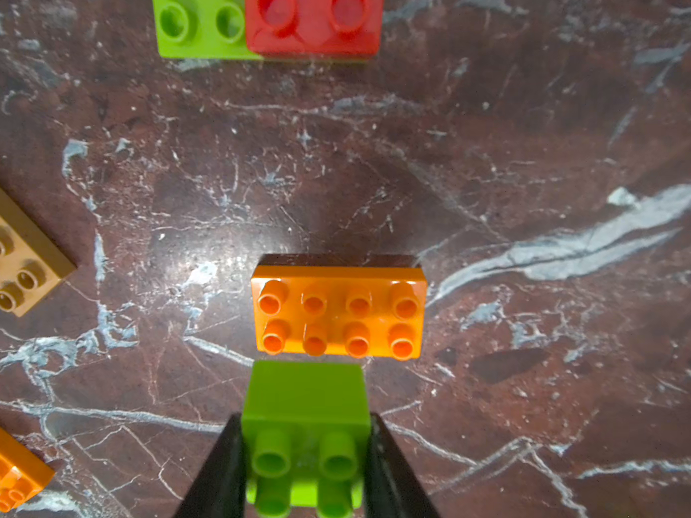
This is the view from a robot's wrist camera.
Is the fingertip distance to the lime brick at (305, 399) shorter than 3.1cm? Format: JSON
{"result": true}
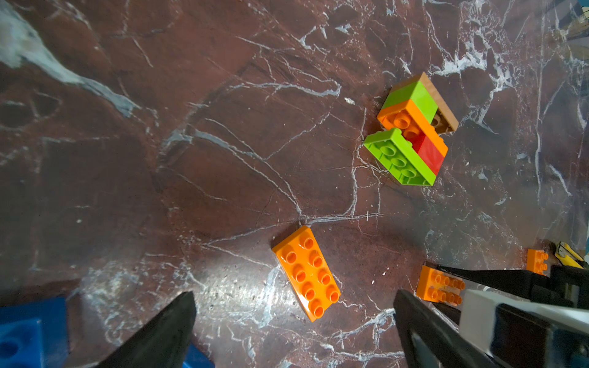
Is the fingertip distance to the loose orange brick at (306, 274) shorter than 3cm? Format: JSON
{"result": false}
